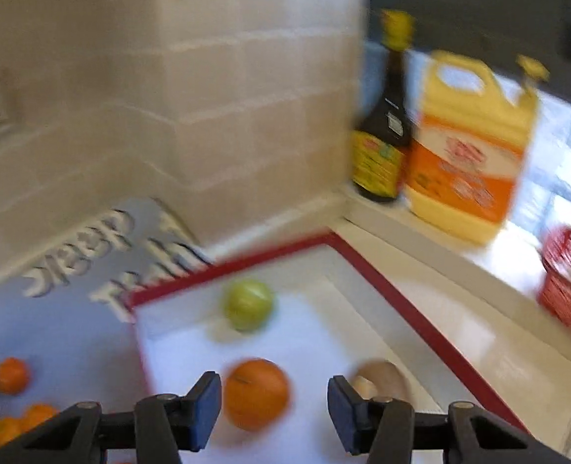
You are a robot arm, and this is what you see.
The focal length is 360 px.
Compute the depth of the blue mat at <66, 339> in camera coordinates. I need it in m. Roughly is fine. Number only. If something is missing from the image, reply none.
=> 0.34
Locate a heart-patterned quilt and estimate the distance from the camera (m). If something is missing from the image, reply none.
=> none
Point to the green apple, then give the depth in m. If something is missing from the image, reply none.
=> <249, 303>, 0.33 m
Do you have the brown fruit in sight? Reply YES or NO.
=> YES
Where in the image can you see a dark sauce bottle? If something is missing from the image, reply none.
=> <383, 140>
